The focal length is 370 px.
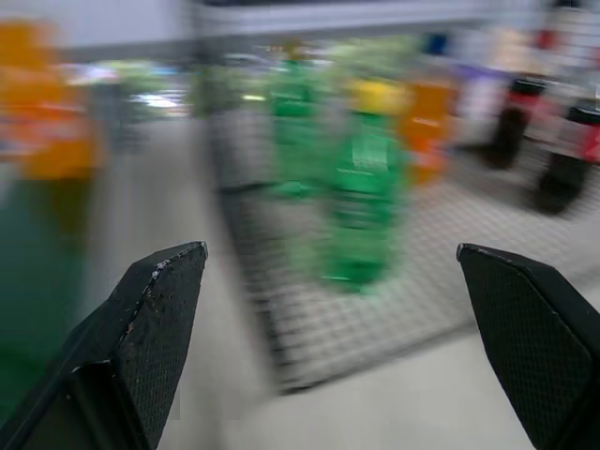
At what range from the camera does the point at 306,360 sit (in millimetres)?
237

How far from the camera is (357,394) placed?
0.710ft

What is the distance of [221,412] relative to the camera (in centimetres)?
20.7

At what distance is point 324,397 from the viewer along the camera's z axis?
0.214 meters

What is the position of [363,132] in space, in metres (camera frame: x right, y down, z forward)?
(0.041, -0.060, 0.238)

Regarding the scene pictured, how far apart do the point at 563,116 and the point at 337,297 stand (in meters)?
0.281

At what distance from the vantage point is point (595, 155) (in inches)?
13.11

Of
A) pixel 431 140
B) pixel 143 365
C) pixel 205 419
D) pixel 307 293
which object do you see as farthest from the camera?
pixel 431 140

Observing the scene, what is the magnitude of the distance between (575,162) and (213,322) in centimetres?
35.6

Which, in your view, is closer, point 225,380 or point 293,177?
point 225,380

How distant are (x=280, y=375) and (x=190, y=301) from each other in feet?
0.511

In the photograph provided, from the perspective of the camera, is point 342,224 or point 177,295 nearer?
point 177,295

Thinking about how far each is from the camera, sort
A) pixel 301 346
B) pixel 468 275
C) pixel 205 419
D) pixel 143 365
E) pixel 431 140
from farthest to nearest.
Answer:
pixel 431 140, pixel 301 346, pixel 205 419, pixel 468 275, pixel 143 365

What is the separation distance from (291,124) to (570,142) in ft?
0.870

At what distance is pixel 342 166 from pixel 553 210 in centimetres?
27.0

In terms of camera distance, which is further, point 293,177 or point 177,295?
point 293,177

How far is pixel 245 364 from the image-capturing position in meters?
0.233

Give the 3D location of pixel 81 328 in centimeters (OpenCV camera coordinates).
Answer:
(-3.8, 1.8, 6.3)

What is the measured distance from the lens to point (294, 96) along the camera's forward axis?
1.183 feet

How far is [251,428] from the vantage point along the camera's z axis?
0.199m

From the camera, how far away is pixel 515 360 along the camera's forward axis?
77 mm

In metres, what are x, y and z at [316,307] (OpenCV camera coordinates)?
(0.012, 0.063, 0.280)

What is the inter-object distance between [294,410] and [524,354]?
0.164 meters
